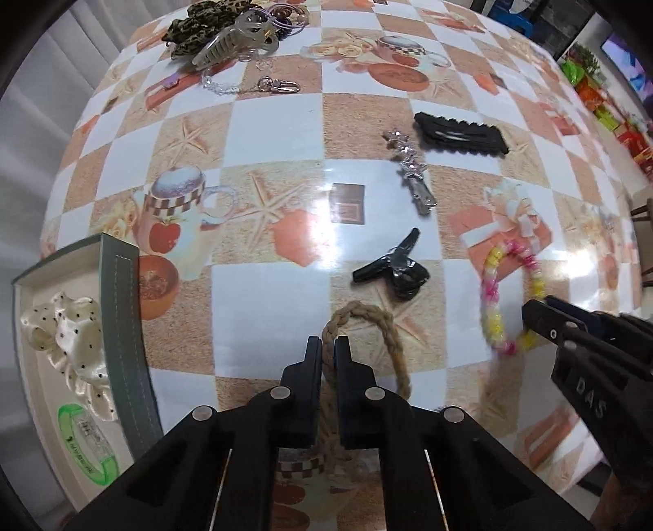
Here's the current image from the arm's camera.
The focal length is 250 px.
What depth would a depth sensor at the camera report for the spot at <224, 424> (centimeters)?
6
What's the camera's distance to the spot at <255, 108> (centimeters)?
15
For this image, determine the depth of the spot at <470, 293>. (Unit: centimeters)
13
The spot at <470, 293> and the spot at <506, 429>: distance (centimeters)?
11
distance from camera to the spot at <316, 256> (centimeters)?
13
